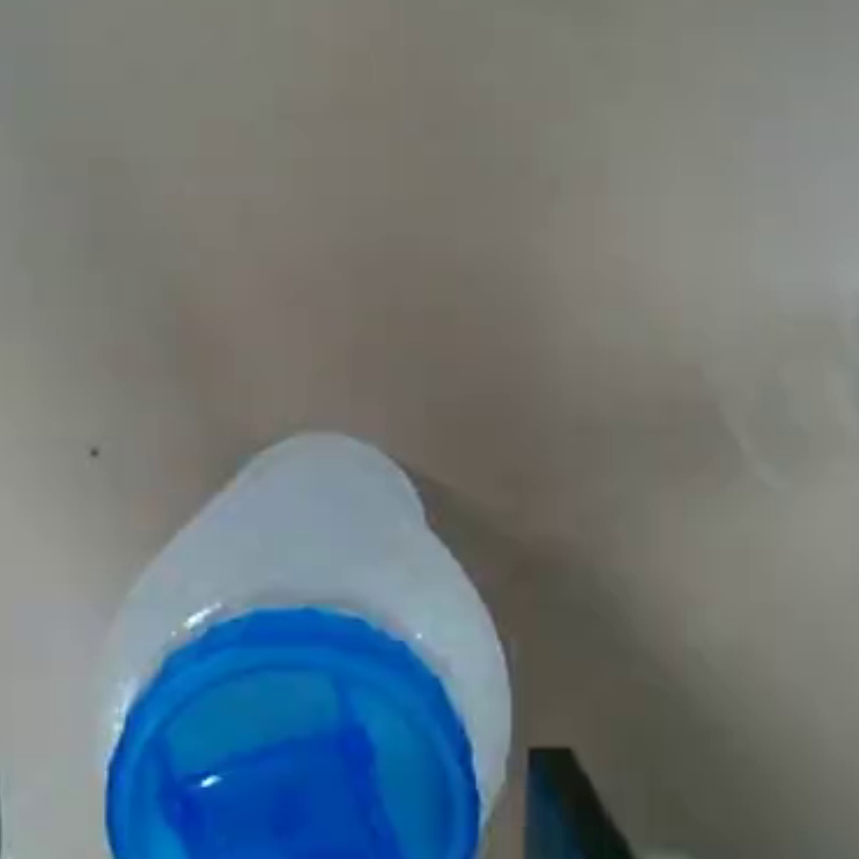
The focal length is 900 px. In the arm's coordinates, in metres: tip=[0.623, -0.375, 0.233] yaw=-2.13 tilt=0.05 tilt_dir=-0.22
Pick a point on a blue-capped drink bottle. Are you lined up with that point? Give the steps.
Blue-capped drink bottle: pixel (309, 597)
Where the gripper would land: (267, 759)
Offset right in the picture ≈ 0.008 m
Offset up in the picture ≈ 0.027 m
Picture right, in the arm's axes = (cos(yaw), sin(yaw)) = (cos(-2.13), sin(-2.13)) = (-0.531, -0.848)
Picture up, in the arm's axes = (-sin(yaw), cos(yaw)) = (0.848, -0.531)
Move = offset right × picture right + offset up × picture up = 0.008 × (-0.531, -0.848) + 0.027 × (0.848, -0.531) = (0.019, -0.021) m
Target = tip + move = (0.623, -0.375) + (0.019, -0.021) = (0.642, -0.396) m
Length of the move = √(0.019² + (-0.021)²) = 0.028 m
Lined up (within 0.02 m)? 0.028 ≥ 0.02, so no
